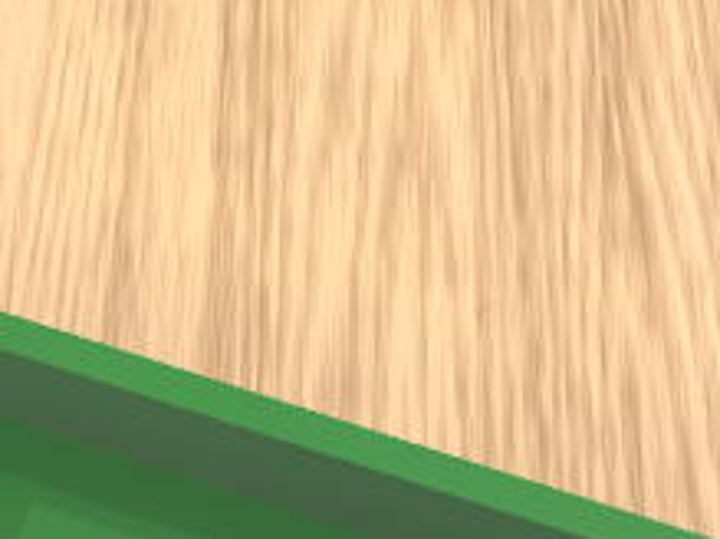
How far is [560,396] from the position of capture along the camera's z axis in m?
0.19

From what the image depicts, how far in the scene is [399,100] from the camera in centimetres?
20.4

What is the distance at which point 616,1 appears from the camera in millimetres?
213

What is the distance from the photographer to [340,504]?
6.36 inches

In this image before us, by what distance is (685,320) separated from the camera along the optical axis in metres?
0.19

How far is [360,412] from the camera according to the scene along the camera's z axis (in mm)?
185

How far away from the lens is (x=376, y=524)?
16.6 cm

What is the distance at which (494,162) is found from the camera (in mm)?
201

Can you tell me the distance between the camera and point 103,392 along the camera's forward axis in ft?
0.47
